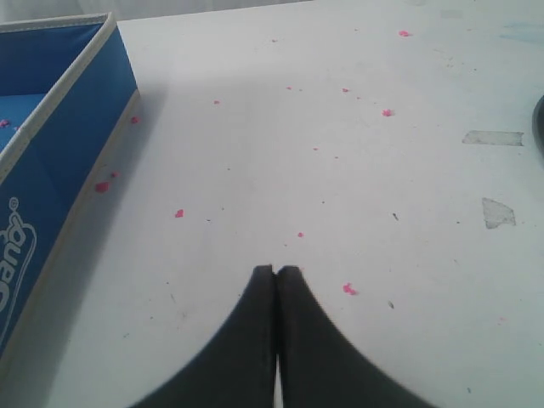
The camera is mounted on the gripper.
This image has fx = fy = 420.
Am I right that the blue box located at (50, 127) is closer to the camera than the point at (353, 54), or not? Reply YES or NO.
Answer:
YES
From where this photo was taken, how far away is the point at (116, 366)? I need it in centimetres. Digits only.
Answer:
25
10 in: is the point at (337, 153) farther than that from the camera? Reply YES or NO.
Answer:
YES
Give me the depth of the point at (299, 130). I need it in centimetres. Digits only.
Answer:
41
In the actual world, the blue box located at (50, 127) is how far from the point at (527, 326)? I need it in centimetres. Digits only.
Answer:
34
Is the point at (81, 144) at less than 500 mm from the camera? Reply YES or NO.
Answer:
YES
